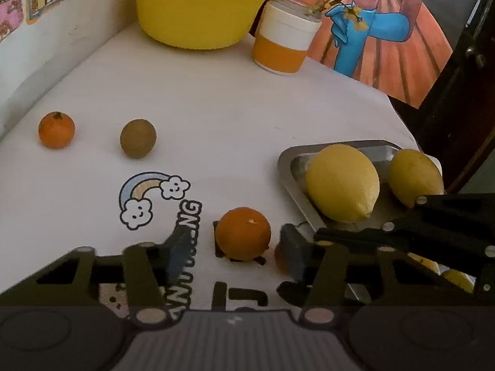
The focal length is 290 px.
**Find the true width of the small orange fruit at pixel (242, 232).
[a] 0.069m
[b] 0.032m
[c] 0.014m**
[b] 0.032m

**Tell me: the small orange fruit at pixel (242, 232) or the small brown round fruit at pixel (137, 140), which is nearer the camera?
[a] the small orange fruit
[b] the small brown round fruit**
[a] the small orange fruit

**Estimate how far from the lens the round yellow lemon-like fruit at pixel (341, 176) is.
[a] 0.188m
[b] 0.104m**
[a] 0.188m

